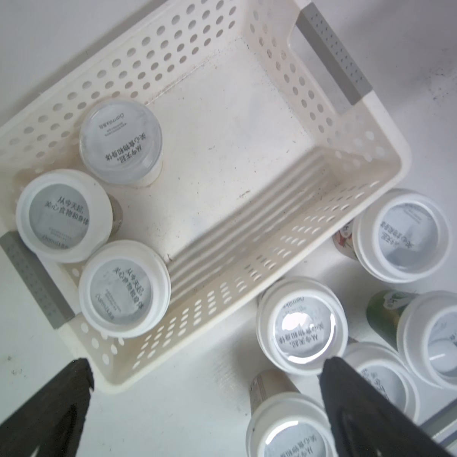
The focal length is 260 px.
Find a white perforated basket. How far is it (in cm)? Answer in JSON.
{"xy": [275, 167], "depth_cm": 27.6}
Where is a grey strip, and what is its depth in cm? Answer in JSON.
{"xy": [56, 310], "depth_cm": 19.4}
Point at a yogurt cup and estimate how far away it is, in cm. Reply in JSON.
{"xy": [442, 335], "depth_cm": 20.8}
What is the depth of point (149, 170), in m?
0.218
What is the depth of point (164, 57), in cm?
23.9
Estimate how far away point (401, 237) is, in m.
0.214
